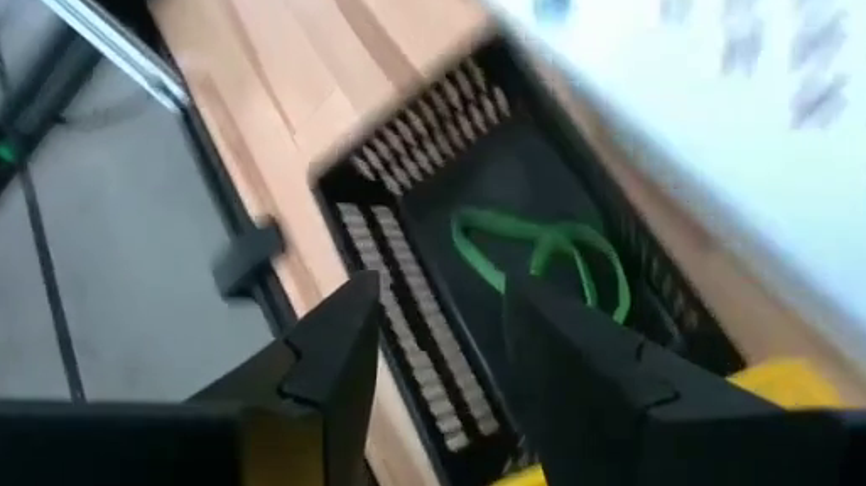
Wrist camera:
The black basket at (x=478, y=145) is positioned to the gripper's right.
The forward offset of the black basket from the gripper's fingertips along the tool axis is 0.172 meters.
